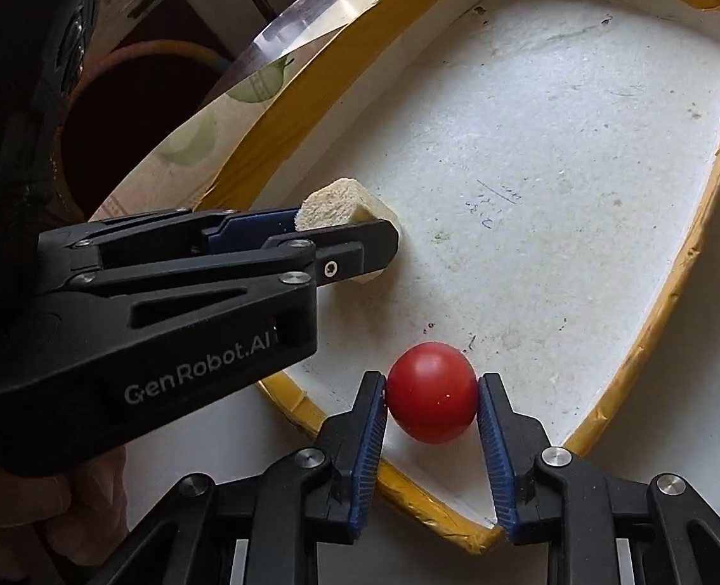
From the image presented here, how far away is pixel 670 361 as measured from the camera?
4.08 inches

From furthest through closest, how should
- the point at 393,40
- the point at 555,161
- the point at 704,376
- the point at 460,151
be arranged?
1. the point at 393,40
2. the point at 460,151
3. the point at 555,161
4. the point at 704,376

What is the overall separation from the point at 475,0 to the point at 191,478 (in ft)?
0.97

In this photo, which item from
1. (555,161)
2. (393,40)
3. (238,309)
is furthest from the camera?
(393,40)

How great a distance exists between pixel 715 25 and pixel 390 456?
29.1cm

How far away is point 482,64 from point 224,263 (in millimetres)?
183

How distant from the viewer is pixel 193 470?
0.19m

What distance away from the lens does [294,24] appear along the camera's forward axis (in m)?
0.40

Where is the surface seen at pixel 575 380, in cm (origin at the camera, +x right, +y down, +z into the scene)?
(7.2, 3.1, 11.6)

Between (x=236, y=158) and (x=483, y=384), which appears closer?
(x=483, y=384)

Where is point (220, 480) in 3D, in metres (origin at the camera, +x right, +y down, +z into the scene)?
(-0.076, 0.097, 0.179)

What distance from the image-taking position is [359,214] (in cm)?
14.1

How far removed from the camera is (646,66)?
0.458 ft

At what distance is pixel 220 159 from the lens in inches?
9.32

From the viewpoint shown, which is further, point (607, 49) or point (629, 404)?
point (607, 49)

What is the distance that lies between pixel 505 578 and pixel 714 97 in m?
0.24

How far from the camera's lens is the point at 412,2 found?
0.19 m

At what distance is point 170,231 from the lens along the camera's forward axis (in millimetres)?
135

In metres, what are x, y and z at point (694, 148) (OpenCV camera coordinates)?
(0.144, -0.065, 0.117)

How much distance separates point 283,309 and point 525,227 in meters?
0.11

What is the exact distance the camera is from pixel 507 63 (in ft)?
0.59

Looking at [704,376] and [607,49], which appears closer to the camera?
[704,376]

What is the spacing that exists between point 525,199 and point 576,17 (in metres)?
0.15
